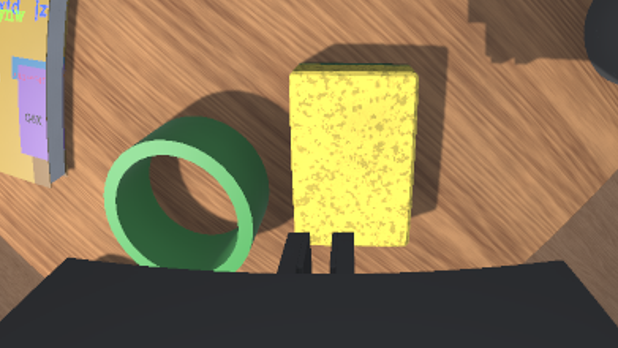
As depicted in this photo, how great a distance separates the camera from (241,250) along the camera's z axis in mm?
240

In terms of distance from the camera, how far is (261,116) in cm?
25.9

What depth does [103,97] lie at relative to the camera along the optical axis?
0.266 meters

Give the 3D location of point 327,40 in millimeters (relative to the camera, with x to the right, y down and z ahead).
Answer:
(10, -75, 237)

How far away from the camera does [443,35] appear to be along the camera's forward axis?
22.9 cm

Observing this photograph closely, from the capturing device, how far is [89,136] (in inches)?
10.94

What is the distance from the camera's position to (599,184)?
0.252 m

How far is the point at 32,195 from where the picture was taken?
30.5 centimetres

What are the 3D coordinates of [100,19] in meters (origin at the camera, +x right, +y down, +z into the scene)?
(-0.137, -0.095, 0.246)

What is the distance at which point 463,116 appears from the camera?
9.66 inches

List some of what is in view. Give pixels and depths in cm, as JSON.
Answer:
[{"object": "book", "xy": [0, 7], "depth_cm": 22.6}, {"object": "sponge", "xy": [353, 151], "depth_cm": 22.7}]
